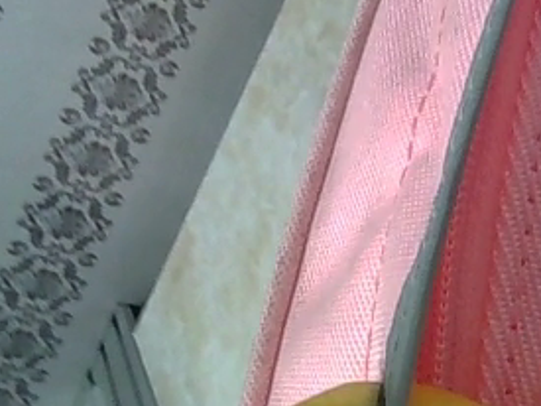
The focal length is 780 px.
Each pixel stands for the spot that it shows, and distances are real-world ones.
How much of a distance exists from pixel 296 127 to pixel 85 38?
185 mm

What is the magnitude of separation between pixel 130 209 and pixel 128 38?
0.486 feet

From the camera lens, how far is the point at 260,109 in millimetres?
564

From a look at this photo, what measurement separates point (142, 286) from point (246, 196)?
0.659ft

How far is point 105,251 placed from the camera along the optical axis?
0.683 meters

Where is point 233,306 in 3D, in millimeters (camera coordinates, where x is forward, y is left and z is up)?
(534, 23, -68)

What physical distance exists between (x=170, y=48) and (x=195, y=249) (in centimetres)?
15.7

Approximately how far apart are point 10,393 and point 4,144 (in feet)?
0.769

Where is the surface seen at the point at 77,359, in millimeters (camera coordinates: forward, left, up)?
(727, 166, -136)

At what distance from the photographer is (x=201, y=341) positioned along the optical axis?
1.846ft

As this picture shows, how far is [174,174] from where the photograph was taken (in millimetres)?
669

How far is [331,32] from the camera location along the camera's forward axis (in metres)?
0.498

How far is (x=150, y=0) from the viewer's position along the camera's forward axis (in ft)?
1.938

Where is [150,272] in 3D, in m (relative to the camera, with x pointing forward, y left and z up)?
(0.708, 0.102, -0.060)

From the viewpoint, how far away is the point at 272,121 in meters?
0.542

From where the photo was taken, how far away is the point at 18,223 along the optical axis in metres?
0.644

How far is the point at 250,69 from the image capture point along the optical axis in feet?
2.116
